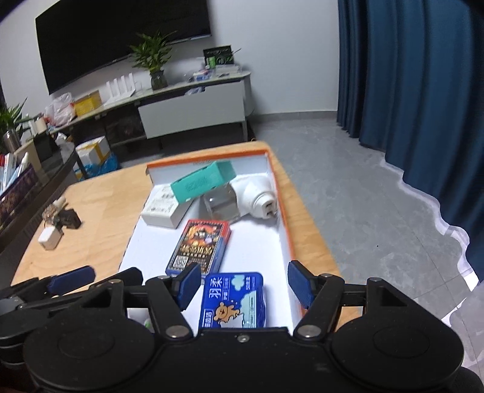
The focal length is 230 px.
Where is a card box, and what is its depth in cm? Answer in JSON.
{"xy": [200, 248], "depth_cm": 26.4}
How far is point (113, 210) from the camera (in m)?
0.380
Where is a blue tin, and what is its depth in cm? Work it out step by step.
Position in the image: (233, 302)
Edges: (201, 300), (265, 300)
Span in the image = 265 − 201 = 64 px
True span ≈ 5.9 cm
Depth = focal length × true span ÷ span in the image = 230 × 5.9 ÷ 64 = 21.2 cm
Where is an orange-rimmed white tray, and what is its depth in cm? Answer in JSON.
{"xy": [257, 243], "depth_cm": 28.7}
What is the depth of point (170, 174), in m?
0.405
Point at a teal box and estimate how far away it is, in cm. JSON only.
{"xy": [201, 181], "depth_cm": 27.6}
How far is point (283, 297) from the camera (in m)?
0.225
